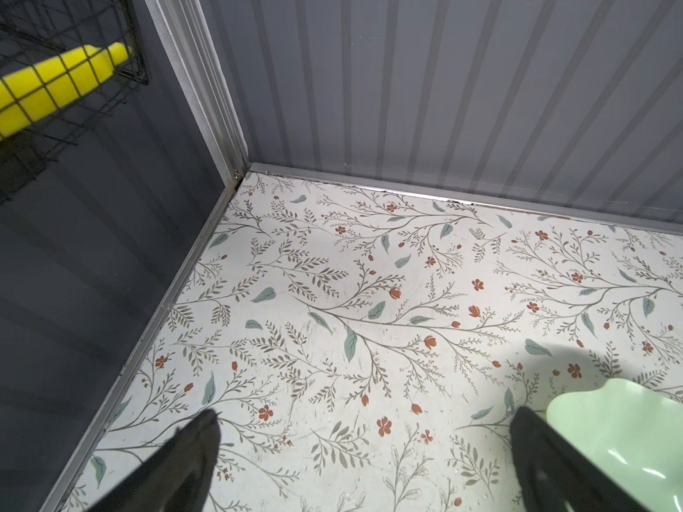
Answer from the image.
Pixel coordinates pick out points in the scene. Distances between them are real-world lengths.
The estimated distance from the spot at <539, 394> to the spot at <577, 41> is 38 cm.
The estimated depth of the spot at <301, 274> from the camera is 41 cm.
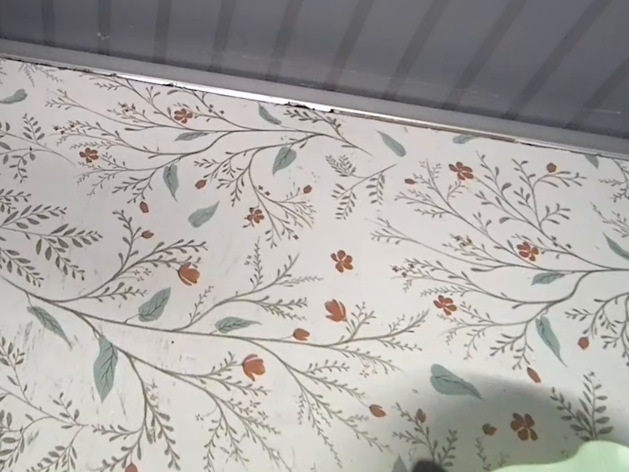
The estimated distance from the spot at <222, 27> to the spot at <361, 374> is 30 cm.
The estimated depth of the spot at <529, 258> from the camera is 51 cm.
